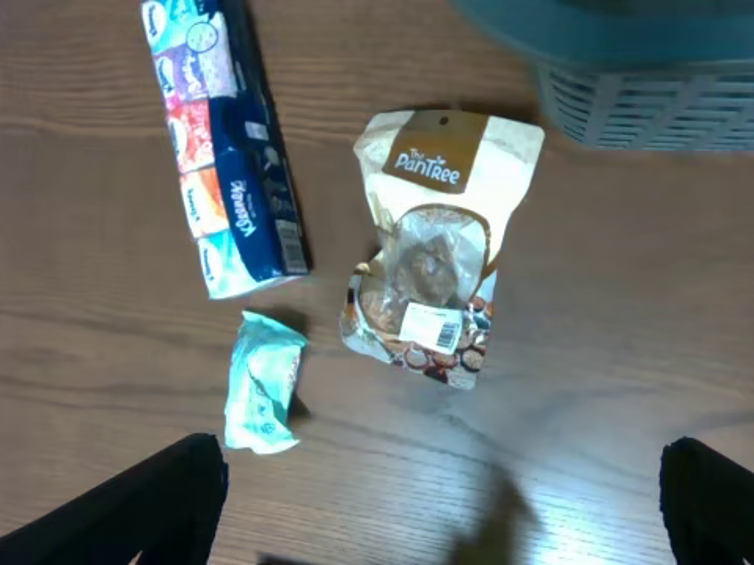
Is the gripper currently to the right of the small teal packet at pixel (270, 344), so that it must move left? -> yes
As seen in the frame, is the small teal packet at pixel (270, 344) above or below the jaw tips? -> above
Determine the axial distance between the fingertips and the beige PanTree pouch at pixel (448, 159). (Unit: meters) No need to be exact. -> 0.32m
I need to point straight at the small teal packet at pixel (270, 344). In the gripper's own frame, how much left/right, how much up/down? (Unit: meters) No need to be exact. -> left by 0.14m and down by 0.16m
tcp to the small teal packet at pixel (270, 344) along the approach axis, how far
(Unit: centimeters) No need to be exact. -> 29cm
